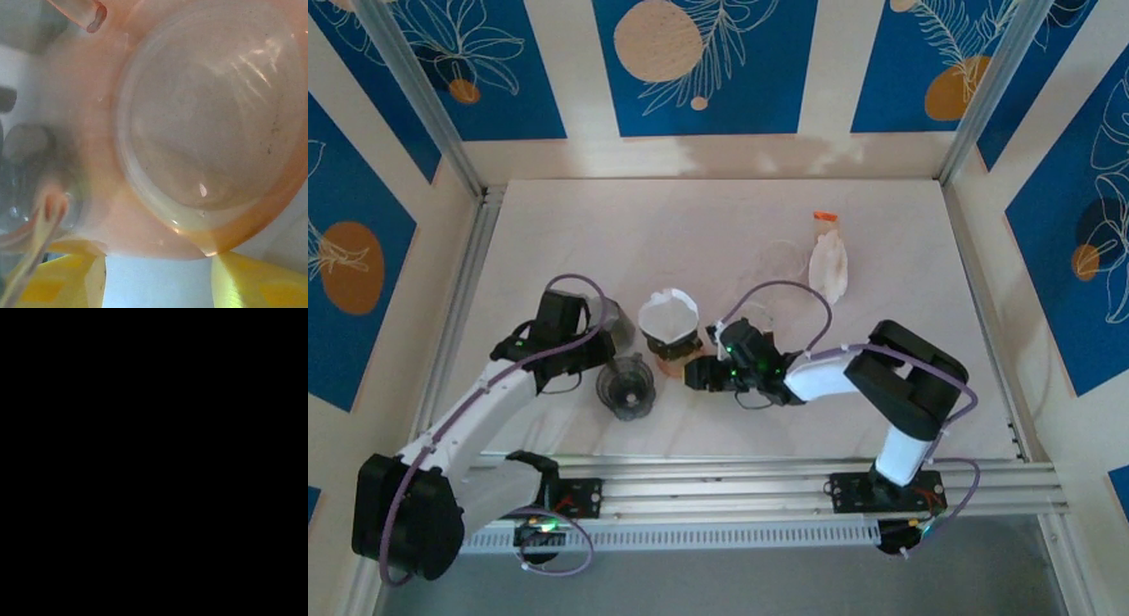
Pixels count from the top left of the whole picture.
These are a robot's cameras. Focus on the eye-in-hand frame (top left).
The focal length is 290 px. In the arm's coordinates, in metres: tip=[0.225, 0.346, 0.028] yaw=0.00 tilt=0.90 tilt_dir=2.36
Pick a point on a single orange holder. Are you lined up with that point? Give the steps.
Single orange holder: pixel (215, 125)
Where the gripper would land if lowered vertically: (189, 255)
Error right in the image ≈ 0.013 m
Error up in the image ≈ 0.047 m
Image right, in the arm's axes = (cos(yaw), sin(yaw)) = (cos(0.00), sin(0.00)) = (1.000, 0.000)
Image up, in the arm's axes = (-sin(yaw), cos(yaw)) = (0.000, 1.000)
Move = error right × image right + error up × image up = 0.013 × (1.000, 0.000) + 0.047 × (0.000, 1.000) = (0.013, 0.047) m
New position = tip + move = (0.225, 0.346) + (0.013, 0.047) = (0.238, 0.393) m
Length of the move = √(0.013² + 0.047²) = 0.049 m
Lined up (within 0.02 m)? 0.049 ≥ 0.02, so no
